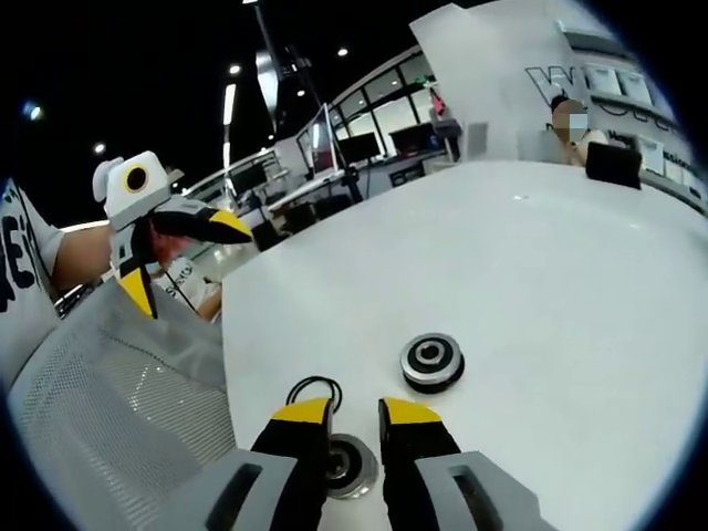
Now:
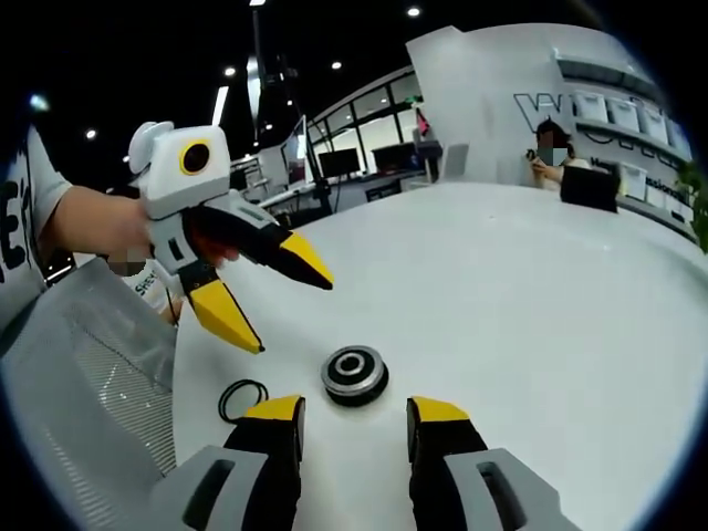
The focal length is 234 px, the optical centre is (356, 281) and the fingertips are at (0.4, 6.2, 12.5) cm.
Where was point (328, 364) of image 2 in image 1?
[406, 353]
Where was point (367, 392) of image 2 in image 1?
[445, 380]
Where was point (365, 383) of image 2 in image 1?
[445, 371]
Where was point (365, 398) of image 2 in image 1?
[443, 386]
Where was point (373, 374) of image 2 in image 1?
[452, 363]
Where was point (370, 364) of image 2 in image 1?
[449, 353]
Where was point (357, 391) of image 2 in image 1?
[437, 379]
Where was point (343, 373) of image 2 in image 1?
[423, 361]
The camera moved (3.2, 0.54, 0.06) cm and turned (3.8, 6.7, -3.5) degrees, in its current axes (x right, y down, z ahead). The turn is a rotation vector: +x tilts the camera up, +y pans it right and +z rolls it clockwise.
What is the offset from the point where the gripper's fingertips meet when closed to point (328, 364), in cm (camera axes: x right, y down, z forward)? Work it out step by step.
In image 1: (406, 353)
Lens distortion: too large to triangulate
Depth ≈ 15.3 cm
Right of the camera ≈ -1.9 cm
Down from the camera ≈ 5.7 cm
From the fingertips = (right, down, depth) - fingertips = (-1.9, 5.7, 15.3) - (0.4, 6.2, 12.5) = (-2.3, -0.5, 2.8) cm
Between the fingers? no
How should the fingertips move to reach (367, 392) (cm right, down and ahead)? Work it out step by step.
In image 1: (445, 380)
Lens distortion: too large to triangulate
Depth ≈ 13.2 cm
Right of the camera ≈ 0.7 cm
Down from the camera ≈ 6.8 cm
From the fingertips = (right, down, depth) - fingertips = (0.7, 6.8, 13.2) - (0.4, 6.2, 12.5) = (0.3, 0.6, 0.7) cm
Between the fingers? maybe
